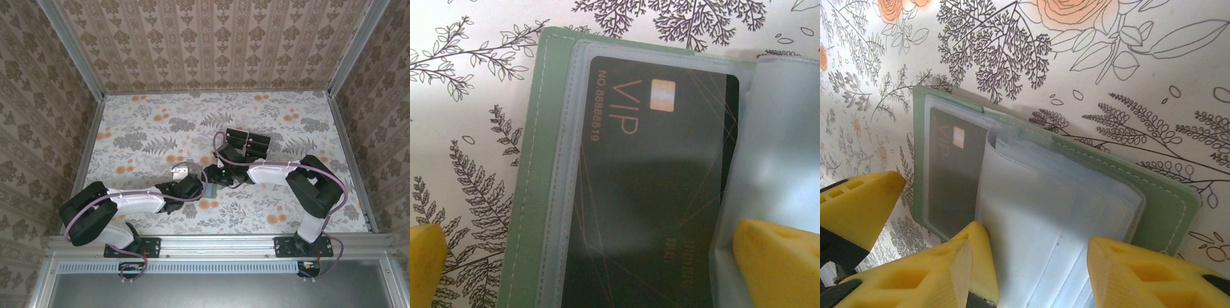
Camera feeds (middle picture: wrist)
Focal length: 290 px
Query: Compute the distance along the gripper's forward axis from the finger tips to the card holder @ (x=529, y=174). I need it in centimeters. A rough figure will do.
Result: It's 1 cm.
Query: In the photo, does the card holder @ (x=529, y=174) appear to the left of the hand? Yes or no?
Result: yes
